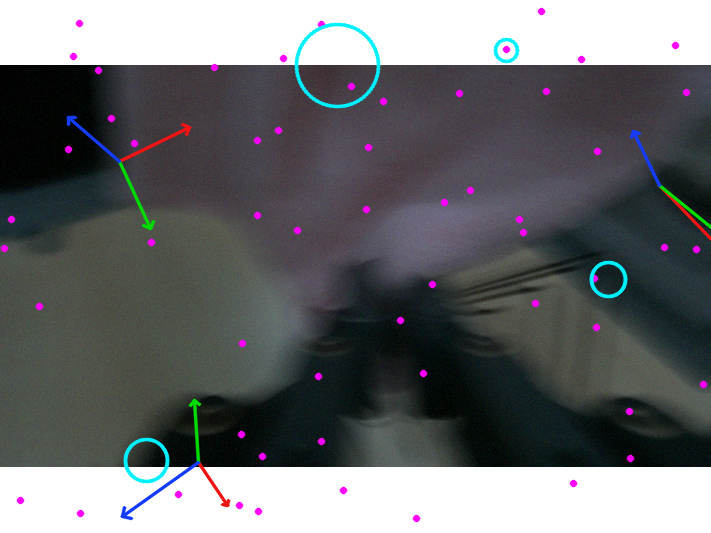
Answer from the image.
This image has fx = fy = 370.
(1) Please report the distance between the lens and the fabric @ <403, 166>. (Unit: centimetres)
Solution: approximately 13 cm
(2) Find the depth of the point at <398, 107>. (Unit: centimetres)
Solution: approximately 12 cm
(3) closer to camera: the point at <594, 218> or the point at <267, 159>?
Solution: the point at <267, 159>
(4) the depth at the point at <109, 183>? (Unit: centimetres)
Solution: approximately 136 cm
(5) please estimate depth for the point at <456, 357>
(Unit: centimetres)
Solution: approximately 7 cm
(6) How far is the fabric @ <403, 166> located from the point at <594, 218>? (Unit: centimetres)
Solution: approximately 154 cm
